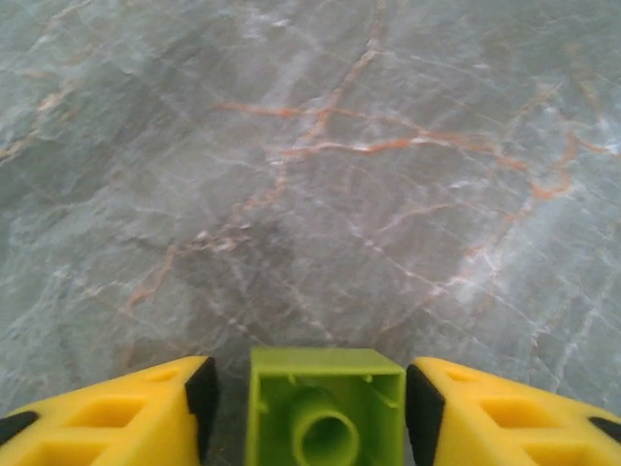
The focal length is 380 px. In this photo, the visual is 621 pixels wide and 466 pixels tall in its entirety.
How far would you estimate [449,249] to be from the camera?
0.356 feet

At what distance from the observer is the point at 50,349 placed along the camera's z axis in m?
0.088

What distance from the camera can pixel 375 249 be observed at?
104mm

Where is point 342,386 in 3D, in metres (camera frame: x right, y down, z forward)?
(0.009, 0.038, 0.094)

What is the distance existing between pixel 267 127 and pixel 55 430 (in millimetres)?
78

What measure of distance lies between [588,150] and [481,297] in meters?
0.060

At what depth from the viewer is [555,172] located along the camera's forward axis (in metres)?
0.117

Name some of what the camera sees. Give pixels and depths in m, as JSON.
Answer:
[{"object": "lime green lego", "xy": [325, 409], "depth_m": 0.081}]

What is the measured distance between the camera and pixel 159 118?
0.097 metres

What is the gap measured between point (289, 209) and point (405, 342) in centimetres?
4.8

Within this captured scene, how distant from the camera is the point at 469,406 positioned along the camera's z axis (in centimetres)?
6.6

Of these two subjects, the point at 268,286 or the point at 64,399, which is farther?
the point at 268,286

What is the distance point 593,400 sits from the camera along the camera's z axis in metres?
0.113

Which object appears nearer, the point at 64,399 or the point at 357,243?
the point at 64,399

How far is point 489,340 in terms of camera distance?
0.109 metres

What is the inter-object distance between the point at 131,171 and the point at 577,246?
0.428ft

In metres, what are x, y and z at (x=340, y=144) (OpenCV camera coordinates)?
(0.009, -0.025, 0.105)
